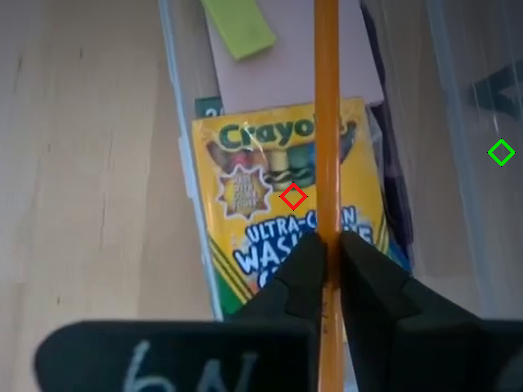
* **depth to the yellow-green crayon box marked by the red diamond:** 5.5 in
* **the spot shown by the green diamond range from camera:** 8.2 in
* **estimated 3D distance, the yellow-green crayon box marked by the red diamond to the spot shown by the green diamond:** 6.2 in
